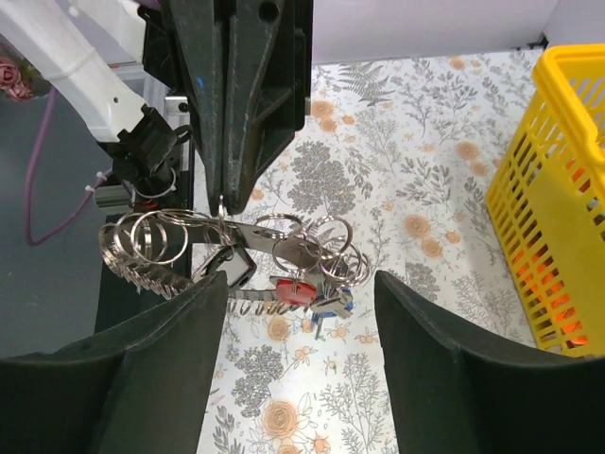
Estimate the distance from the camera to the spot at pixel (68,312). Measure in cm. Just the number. 50.1
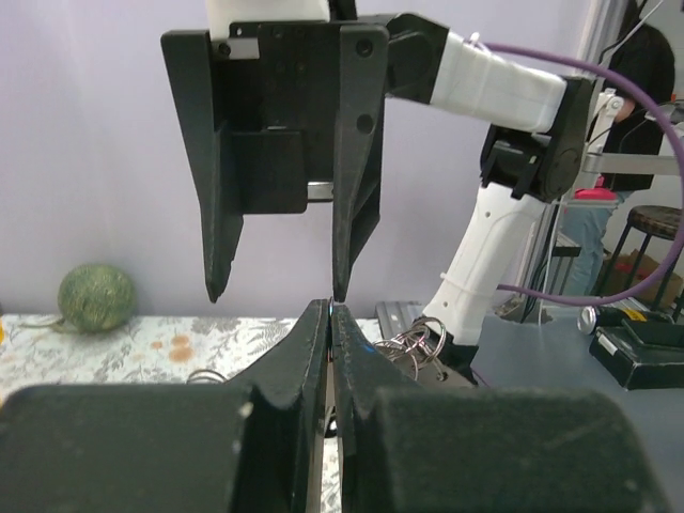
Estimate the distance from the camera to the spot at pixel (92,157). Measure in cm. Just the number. 69.9
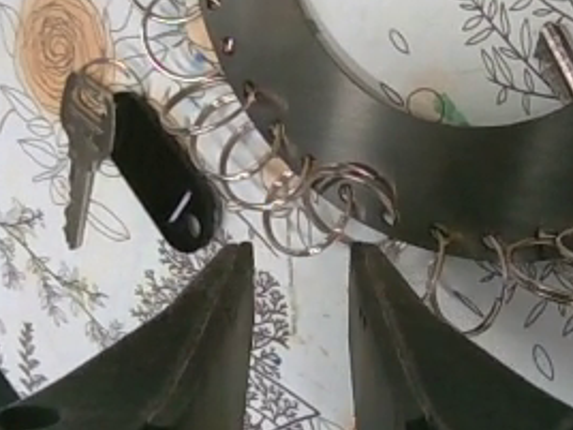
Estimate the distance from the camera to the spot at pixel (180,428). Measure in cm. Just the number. 7.6
